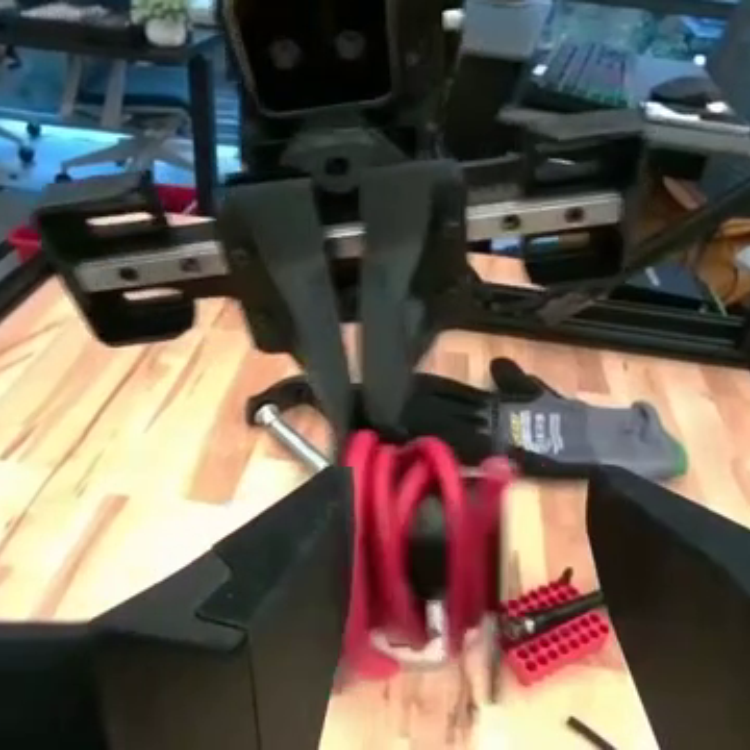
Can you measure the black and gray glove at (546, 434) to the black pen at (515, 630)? Estimated: 19.1cm.
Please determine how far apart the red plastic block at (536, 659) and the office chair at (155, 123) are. Approximately 284.6cm.
